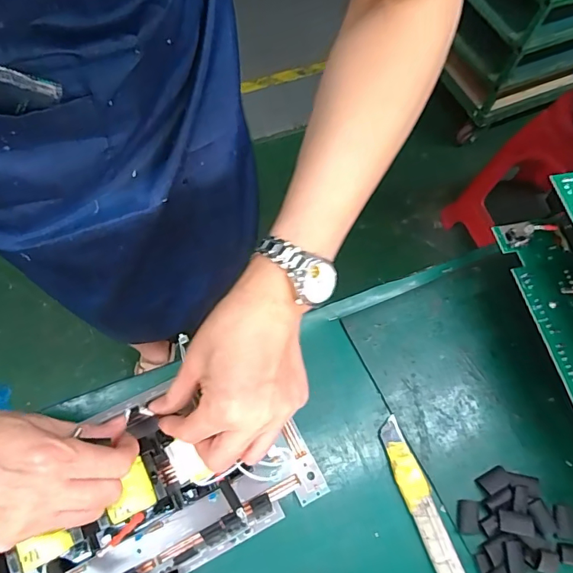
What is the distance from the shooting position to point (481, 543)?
0.352 meters

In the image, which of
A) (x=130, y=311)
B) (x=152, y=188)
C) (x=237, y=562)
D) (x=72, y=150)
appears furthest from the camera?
(x=130, y=311)

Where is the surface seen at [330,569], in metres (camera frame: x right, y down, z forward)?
(0.033, 0.214, 0.334)

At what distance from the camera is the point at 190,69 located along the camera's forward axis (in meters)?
0.454

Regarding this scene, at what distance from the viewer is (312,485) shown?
0.357 meters

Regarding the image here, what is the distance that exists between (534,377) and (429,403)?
0.345 ft

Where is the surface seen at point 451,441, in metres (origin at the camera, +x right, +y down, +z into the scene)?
(0.141, 0.133, 0.388)

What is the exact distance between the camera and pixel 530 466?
1.251ft

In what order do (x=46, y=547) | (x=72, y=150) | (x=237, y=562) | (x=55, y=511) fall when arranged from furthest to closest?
(x=72, y=150), (x=237, y=562), (x=46, y=547), (x=55, y=511)

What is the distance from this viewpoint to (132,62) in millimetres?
348

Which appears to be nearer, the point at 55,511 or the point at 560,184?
the point at 55,511

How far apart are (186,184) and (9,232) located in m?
0.210

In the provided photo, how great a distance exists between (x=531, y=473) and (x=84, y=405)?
0.376 m

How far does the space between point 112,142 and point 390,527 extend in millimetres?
424

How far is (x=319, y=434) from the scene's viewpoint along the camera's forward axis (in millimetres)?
381

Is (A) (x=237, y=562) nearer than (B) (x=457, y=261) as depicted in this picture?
Yes

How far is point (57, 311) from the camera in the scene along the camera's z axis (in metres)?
1.221

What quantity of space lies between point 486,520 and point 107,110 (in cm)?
45.5

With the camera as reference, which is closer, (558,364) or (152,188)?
(558,364)

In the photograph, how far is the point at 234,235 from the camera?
0.758 metres

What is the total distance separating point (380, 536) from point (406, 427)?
89mm

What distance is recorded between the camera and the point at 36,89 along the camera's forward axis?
0.326 m

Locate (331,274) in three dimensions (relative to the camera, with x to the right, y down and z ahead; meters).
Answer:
(0.028, -0.007, 0.294)
